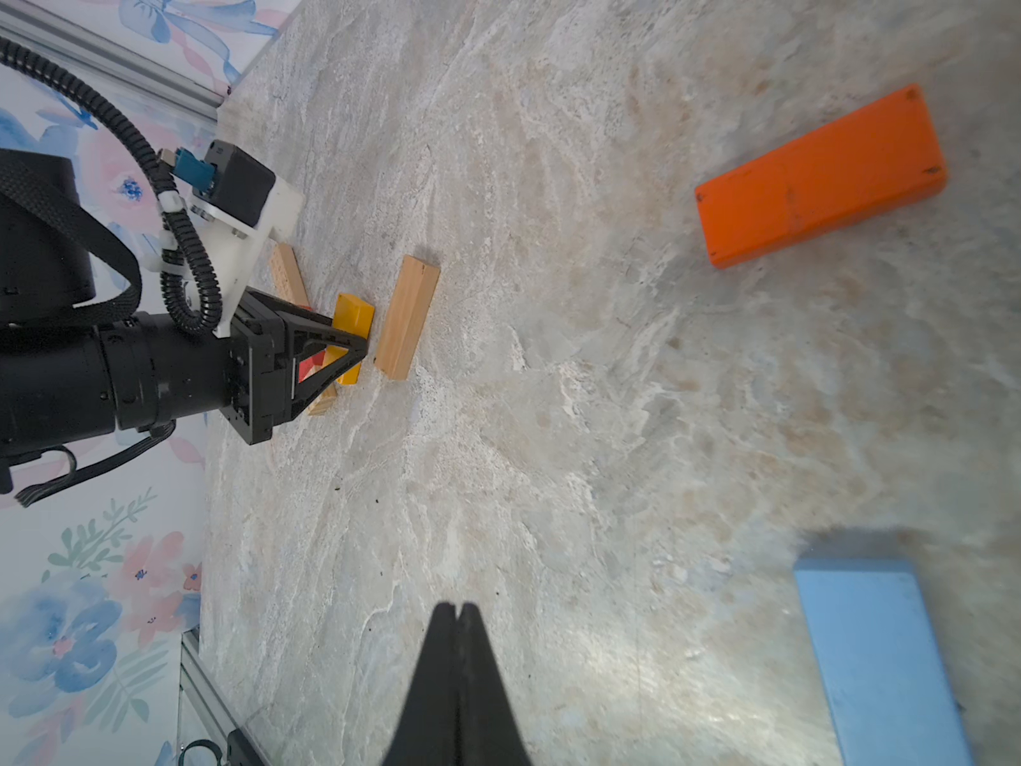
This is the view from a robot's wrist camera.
From the viewpoint of this photo, the orange block @ (817, 175) is 0.14 m away.
Edge to edge, the orange block @ (817, 175) spans 0.03 m.
The z-distance from the camera to the blue block @ (877, 662) is 0.13 m.
